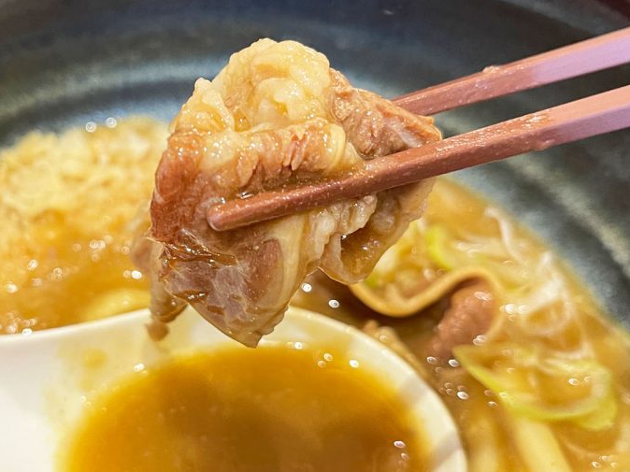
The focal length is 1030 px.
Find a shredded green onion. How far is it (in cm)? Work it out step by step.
Position in the image: (528, 377)
Endpoints: (453, 352), (616, 408)
Size in the image = √((616 - 453)² + (408 - 352)²) = 172 px
True size ≈ 3.5 cm
Distance = focal length × true size / size in the image = 1030 × 3.5 / 172 = 21.0 cm
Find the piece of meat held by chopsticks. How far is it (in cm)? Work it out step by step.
Position in the image: (262, 154)
Endpoints: (161, 322), (351, 87)
Size in the image = √((351 - 161)² + (322 - 87)²) = 302 px
True size ≈ 4.7 cm
Distance = focal length × true size / size in the image = 1030 × 4.7 / 302 = 16.0 cm
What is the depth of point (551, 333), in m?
0.218
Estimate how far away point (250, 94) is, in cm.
16.2
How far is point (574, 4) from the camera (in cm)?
21.9
